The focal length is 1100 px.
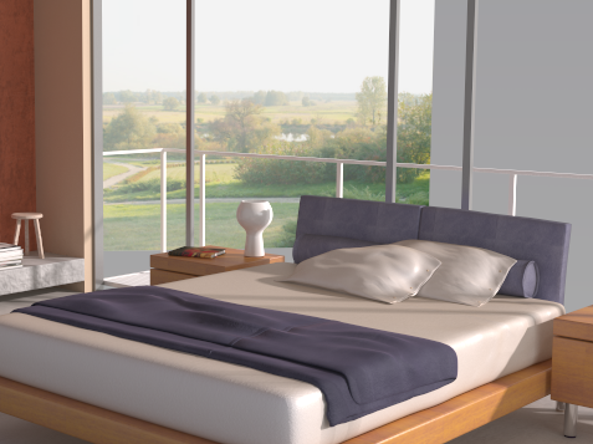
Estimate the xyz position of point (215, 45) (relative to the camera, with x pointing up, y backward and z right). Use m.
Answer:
(4.07, -25.31, -1.86)

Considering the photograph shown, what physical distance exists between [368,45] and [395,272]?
20989 millimetres

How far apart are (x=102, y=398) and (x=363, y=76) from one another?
877 inches

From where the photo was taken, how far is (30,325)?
4810 mm

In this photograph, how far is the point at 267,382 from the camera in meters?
4.00

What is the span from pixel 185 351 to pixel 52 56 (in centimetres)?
467

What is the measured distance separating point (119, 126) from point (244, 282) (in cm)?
1968

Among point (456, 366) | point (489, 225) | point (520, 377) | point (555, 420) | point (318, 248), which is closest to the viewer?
point (456, 366)

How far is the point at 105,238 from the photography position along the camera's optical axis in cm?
2531

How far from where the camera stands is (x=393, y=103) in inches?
264

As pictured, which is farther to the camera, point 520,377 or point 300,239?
point 300,239

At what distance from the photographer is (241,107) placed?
25627 millimetres

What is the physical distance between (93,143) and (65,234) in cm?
77

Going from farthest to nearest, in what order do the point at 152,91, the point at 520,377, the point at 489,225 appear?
the point at 152,91
the point at 489,225
the point at 520,377

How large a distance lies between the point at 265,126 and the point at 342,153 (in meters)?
1.97

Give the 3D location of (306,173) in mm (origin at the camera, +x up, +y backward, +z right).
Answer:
(1149, -26177, 223)

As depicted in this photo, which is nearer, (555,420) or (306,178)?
(555,420)

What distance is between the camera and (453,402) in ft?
15.5

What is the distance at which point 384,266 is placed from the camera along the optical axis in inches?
223

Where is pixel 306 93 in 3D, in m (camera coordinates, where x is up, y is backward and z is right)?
(3.00, -25.93, 0.22)

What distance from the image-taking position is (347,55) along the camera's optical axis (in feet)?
85.4

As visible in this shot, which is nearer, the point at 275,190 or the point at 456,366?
the point at 456,366

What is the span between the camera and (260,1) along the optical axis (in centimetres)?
2542
